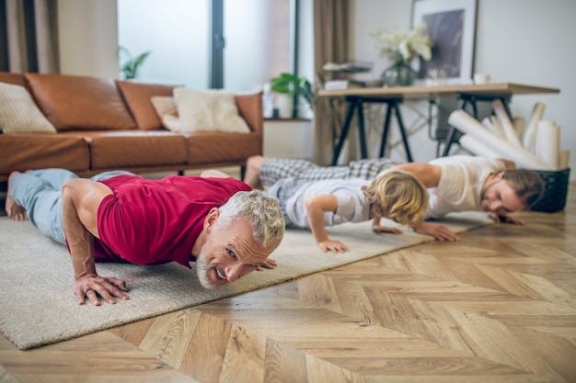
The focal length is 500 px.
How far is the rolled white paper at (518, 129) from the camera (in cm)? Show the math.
Edge pixels: (522, 117), (520, 139)
Actual size ≈ 17.1 cm
Apparent size = sqrt((522 - 520)^2 + (139 - 117)^2) = 22 px
Distance = focal length * actual size / apparent size = 500 * 17.1 / 22 = 388.6 cm
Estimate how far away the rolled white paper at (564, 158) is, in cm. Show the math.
Edge pixels: (564, 149), (563, 169)
Actual size ≈ 12.6 cm
Apparent size = sqrt((564 - 563)^2 + (169 - 149)^2) = 20 px
Distance = focal length * actual size / apparent size = 500 * 12.6 / 20 = 315.0 cm
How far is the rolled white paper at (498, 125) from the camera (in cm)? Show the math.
Edge pixels: (493, 115), (505, 139)
Actual size ≈ 18.3 cm
Apparent size = sqrt((505 - 493)^2 + (139 - 115)^2) = 27 px
Distance = focal length * actual size / apparent size = 500 * 18.3 / 27 = 338.9 cm
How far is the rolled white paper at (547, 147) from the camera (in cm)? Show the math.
Edge pixels: (552, 121), (551, 167)
Actual size ≈ 28.9 cm
Apparent size = sqrt((552 - 551)^2 + (167 - 121)^2) = 46 px
Distance = focal length * actual size / apparent size = 500 * 28.9 / 46 = 314.1 cm
